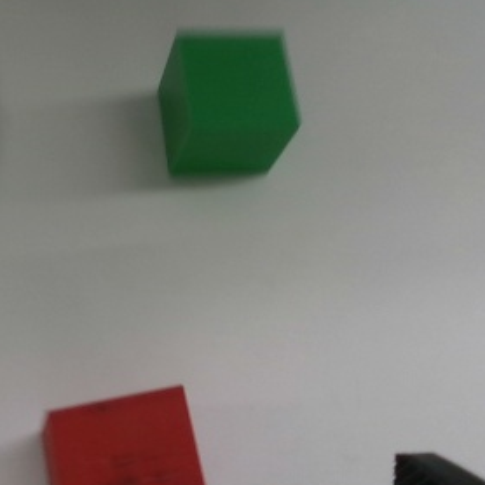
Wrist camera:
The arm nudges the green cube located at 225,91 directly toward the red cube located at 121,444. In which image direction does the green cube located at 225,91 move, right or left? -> Left.
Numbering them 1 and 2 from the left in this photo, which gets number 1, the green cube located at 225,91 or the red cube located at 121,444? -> The red cube.
